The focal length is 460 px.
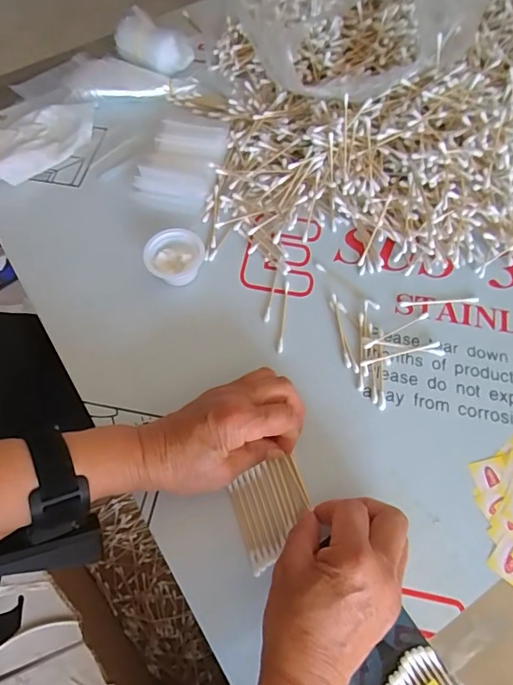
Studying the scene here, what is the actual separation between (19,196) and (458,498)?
506 millimetres

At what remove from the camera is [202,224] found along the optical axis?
0.468 meters

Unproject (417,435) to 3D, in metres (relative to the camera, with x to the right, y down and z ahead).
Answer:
(0.131, 0.075, 0.377)

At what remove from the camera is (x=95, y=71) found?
531mm

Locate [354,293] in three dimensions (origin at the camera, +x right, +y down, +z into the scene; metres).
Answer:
(0.092, -0.046, 0.433)

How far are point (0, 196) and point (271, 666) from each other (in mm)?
484

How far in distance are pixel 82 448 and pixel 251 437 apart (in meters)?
0.114

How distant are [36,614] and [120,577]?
5.26 inches

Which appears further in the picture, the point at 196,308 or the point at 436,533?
the point at 196,308

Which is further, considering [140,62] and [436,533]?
[140,62]

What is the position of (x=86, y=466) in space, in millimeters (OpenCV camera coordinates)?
(-110, 80, 300)

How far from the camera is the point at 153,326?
0.429 metres

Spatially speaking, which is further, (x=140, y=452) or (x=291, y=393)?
(x=291, y=393)

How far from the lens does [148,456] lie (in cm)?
31.6

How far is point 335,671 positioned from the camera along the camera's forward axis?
25.8 cm

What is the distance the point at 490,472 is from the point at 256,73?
48.6 cm

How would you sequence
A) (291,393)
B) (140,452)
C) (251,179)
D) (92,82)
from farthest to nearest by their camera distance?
(92,82) > (251,179) > (291,393) > (140,452)

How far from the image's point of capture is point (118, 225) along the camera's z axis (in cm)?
47.9

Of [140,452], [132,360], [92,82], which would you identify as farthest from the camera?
[92,82]

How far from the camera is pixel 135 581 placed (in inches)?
28.37

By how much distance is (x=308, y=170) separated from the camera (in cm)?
46.3

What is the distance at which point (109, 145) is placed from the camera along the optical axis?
1.690ft

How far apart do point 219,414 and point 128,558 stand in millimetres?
538
